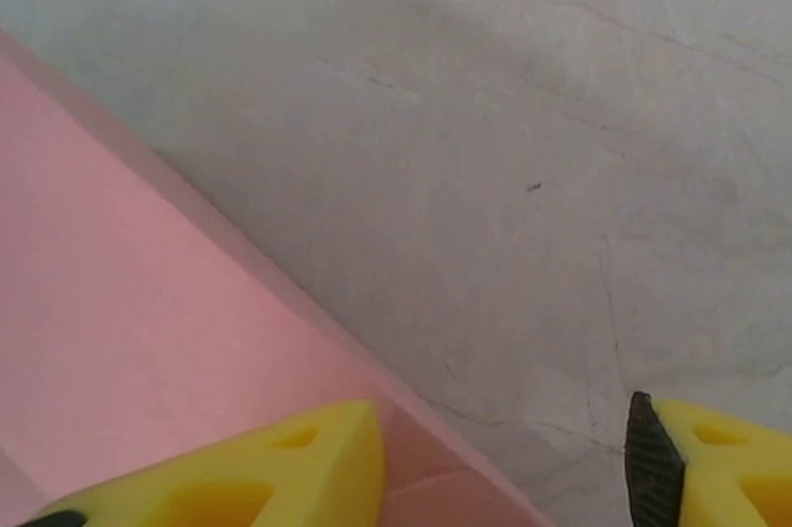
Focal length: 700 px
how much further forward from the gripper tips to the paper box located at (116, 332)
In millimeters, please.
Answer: 16
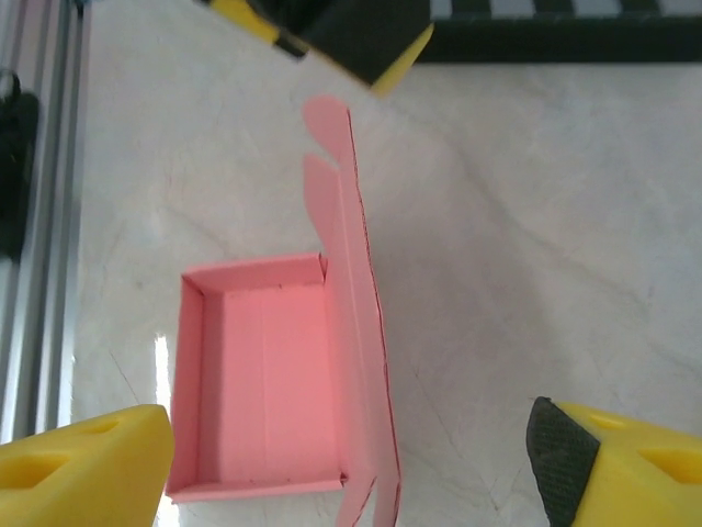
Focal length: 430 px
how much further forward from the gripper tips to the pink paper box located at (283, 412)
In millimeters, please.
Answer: 160
